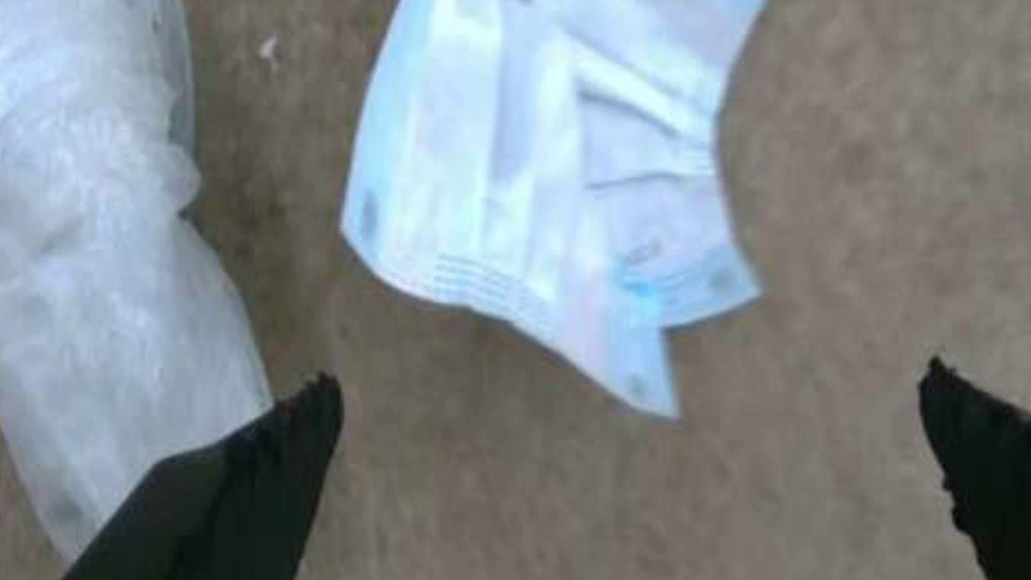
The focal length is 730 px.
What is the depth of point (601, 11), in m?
0.191
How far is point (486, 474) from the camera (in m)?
0.187
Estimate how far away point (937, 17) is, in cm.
20.7
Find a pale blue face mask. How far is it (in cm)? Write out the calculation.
Position in the image: (534, 182)
Edges: (387, 37), (717, 167)
Size in the image = sqrt((717 - 387)**2 + (167 - 37)**2) = 355 px
Actual size ~ 8.7 cm
Depth = focal length * actual size / size in the image = 730 * 8.7 / 355 = 17.9 cm
